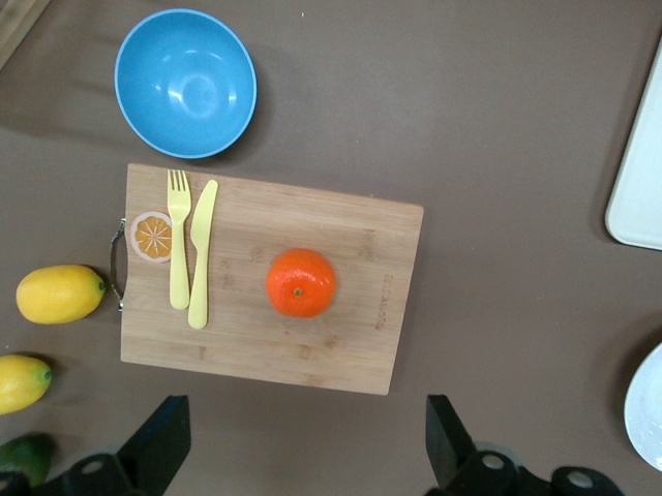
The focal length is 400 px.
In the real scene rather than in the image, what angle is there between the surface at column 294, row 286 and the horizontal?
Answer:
7°
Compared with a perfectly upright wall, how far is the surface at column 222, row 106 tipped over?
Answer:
76°
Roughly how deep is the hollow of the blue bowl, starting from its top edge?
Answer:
41 mm
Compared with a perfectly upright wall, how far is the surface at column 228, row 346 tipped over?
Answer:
89°
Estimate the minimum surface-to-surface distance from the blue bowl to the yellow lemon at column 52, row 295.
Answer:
157 mm
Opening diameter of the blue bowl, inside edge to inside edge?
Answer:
125 mm
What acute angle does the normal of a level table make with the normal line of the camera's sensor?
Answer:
11°
